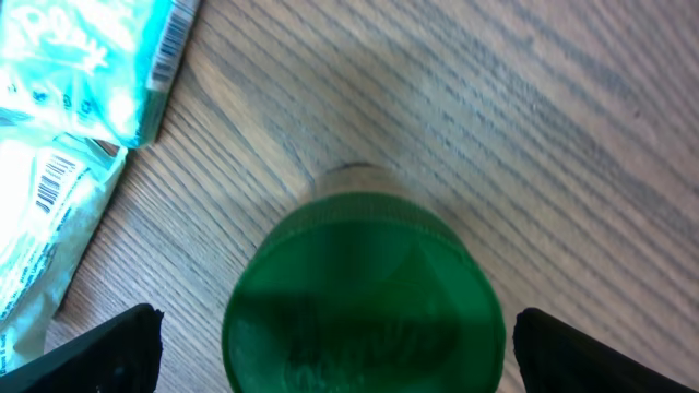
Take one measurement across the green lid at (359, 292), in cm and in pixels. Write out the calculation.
True size ≈ 5.8 cm
Endpoints: (233, 293), (492, 292)
Size in pixels = √((492 − 233)² + (293 − 292)²) = 259 px
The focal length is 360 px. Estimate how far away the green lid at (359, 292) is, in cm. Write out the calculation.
Depth = focal length × true size ÷ size in pixels = 360 × 5.8 ÷ 259 = 8.1 cm
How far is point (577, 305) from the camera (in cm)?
16.6
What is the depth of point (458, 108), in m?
0.151
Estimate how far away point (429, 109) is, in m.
0.151
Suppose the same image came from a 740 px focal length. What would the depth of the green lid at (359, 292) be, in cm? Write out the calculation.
Depth = focal length × true size ÷ size in pixels = 740 × 5.8 ÷ 259 = 16.6 cm
